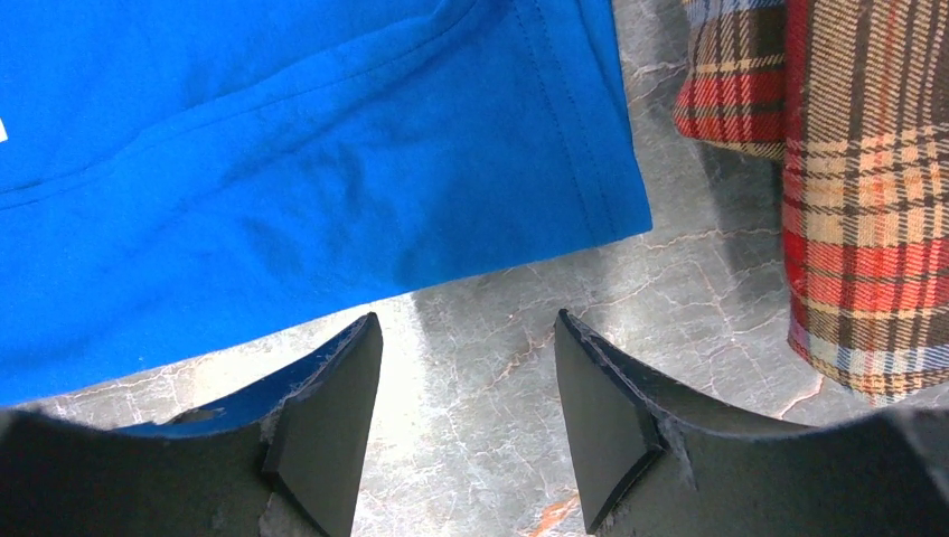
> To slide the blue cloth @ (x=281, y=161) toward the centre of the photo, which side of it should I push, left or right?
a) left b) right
a)
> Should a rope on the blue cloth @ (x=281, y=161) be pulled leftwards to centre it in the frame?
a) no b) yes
a)
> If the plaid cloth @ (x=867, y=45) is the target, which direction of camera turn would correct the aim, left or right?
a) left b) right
b)
